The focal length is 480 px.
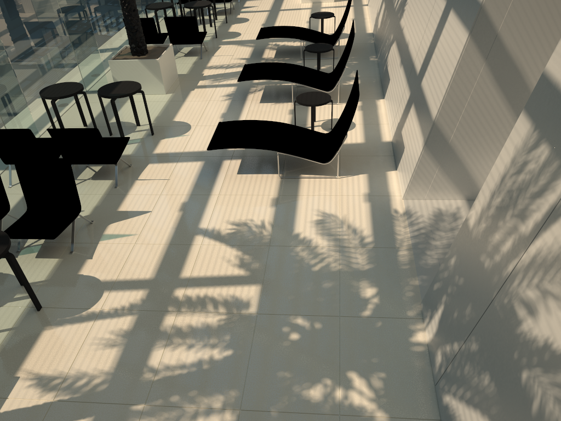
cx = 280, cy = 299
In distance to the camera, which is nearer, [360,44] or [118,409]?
[118,409]

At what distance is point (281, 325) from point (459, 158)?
10.2ft

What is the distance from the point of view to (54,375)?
434 centimetres

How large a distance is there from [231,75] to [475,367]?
28.8 ft

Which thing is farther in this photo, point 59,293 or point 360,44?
point 360,44

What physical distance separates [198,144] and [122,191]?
64.3 inches

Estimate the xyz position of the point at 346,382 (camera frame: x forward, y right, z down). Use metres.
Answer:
(4.13, 0.57, 0.72)

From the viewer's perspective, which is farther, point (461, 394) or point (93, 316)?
point (93, 316)

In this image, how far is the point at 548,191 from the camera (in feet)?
9.54

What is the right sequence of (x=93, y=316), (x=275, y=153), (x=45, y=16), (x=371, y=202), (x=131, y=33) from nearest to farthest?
(x=93, y=316) < (x=371, y=202) < (x=275, y=153) < (x=45, y=16) < (x=131, y=33)

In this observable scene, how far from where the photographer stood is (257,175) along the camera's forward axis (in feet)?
22.5

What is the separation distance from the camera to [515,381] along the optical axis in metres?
2.88

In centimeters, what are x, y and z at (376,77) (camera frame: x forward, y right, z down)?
(956, 192, -445)

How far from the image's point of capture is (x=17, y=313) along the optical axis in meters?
4.97

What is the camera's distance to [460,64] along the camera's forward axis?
504 centimetres

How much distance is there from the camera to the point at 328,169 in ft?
22.6

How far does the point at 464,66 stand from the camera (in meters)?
5.05

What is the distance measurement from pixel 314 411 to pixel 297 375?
41 cm

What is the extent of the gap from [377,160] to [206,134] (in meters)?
2.91

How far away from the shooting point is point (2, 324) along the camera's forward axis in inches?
192

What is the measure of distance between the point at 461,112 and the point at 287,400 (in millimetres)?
3809

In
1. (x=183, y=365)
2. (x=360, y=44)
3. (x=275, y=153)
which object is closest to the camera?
(x=183, y=365)

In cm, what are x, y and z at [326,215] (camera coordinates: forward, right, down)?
(602, 58, -106)
